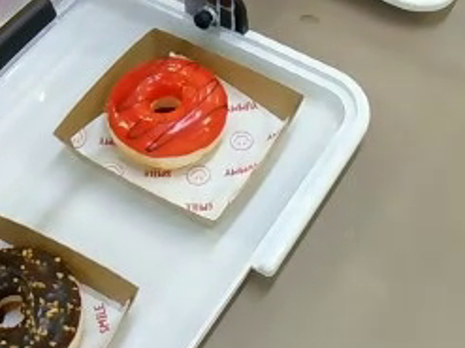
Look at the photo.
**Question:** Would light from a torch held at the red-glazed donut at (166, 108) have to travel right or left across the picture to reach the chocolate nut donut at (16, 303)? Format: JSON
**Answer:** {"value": "left"}

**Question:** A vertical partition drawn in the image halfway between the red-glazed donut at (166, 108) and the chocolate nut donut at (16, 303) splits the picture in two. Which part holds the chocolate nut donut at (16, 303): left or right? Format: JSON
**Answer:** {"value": "left"}

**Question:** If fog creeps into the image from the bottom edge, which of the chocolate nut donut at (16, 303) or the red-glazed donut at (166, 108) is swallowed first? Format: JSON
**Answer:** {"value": "the chocolate nut donut"}

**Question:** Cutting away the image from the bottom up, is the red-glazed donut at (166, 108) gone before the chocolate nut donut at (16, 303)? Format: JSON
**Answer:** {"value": "no"}

